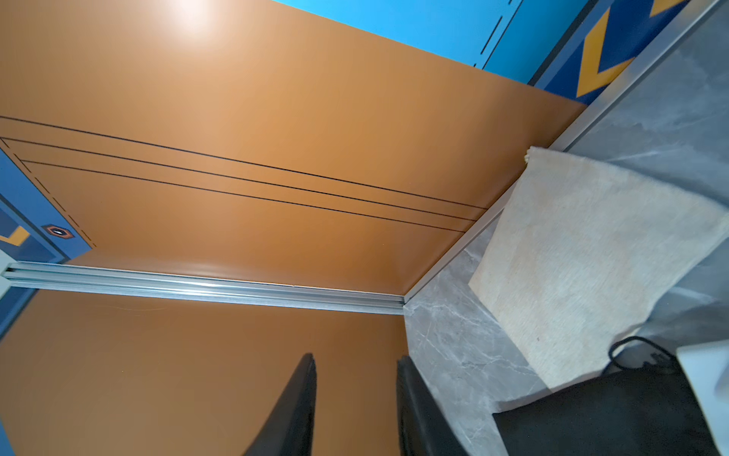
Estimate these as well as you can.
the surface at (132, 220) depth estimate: 0.473 metres
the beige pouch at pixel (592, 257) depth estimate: 0.285 metres
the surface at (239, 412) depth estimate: 0.563 metres
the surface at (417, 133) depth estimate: 0.362 metres
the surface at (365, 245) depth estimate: 0.563 metres
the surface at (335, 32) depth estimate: 0.269 metres
